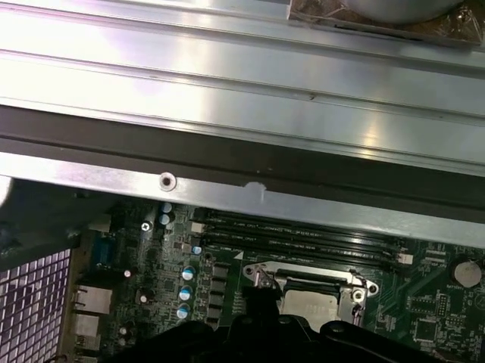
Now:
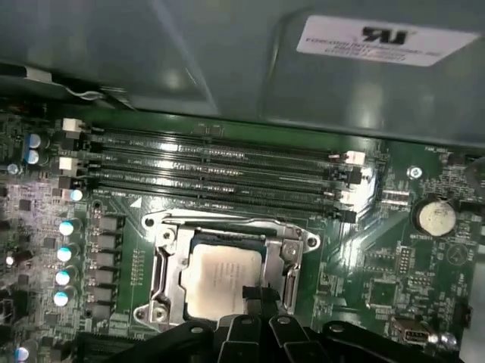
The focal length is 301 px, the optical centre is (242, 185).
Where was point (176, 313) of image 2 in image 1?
hidden
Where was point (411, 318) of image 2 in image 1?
[448, 350]
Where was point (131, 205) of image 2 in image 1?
[234, 257]
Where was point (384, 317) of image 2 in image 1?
[427, 349]
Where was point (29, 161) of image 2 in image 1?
[162, 222]
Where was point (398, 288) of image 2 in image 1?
[437, 326]
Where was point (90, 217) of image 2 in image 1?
[202, 265]
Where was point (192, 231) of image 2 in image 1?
[284, 279]
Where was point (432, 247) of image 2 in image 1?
[463, 295]
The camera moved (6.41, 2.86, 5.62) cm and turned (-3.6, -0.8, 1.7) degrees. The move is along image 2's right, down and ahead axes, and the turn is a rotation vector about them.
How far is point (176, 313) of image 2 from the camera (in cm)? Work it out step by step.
Same point in image 1: hidden, so can't triangulate
Estimated depth ≈ 17.2 cm
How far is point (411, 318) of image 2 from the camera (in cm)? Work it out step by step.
Same point in image 1: (448, 350)
Lens distortion: small
Without the rotation = (448, 350) rotated by (3.6, 0.8, -1.7) degrees = (452, 322)
Disparity in x = 452 − 411 = 41 px
Pixels from centre = 452 − 242 = 210 px
Depth = (focal length × move right − pixels from centre × move ahead) ÷ disparity = (301 × 6.41 − 210 × 5.62) ÷ 41 = (1929.41 − 1180.2) ÷ 41 = 749.21 ÷ 41 = 18.3 cm
